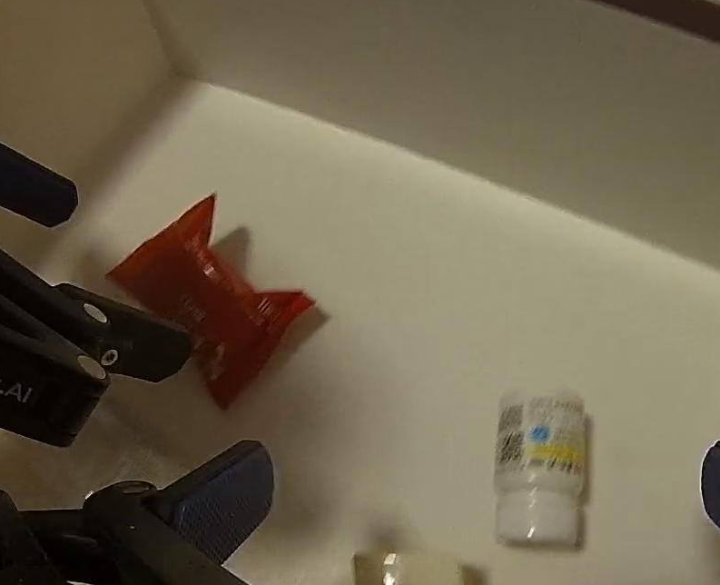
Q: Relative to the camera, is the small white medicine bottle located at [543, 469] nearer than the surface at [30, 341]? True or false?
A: False.
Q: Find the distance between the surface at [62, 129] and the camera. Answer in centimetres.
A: 28.7 centimetres.
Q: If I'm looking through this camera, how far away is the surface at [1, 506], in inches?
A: 3.3 inches.
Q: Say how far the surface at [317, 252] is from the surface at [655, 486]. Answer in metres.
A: 0.154 metres.
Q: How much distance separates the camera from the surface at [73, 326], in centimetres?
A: 14.7 centimetres.
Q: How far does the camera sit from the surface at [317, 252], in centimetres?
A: 27.0 centimetres.
